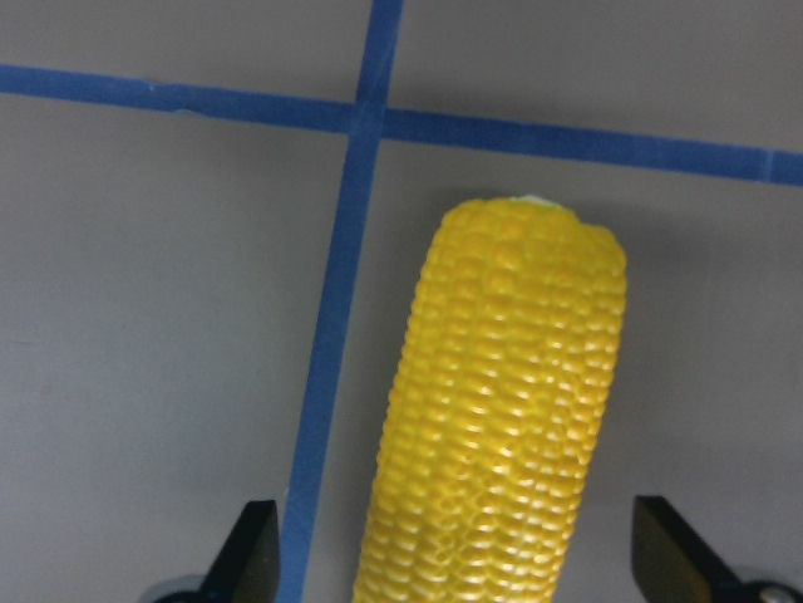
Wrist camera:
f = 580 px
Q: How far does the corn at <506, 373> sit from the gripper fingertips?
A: About 55 mm.
